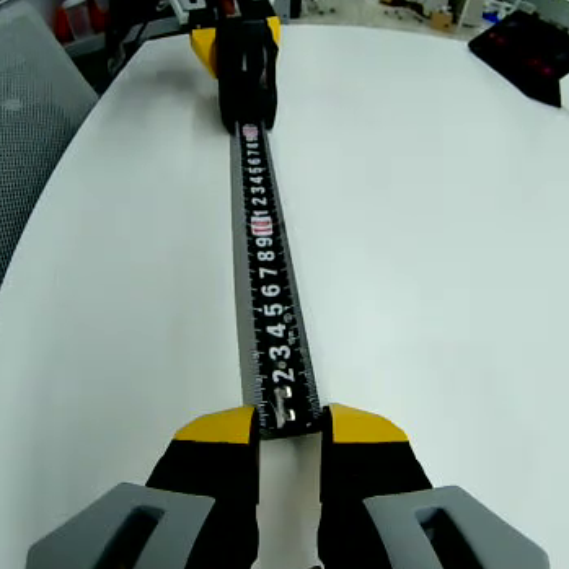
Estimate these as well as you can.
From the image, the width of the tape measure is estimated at 2.8 centimetres.
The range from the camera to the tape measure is 13.7 centimetres.
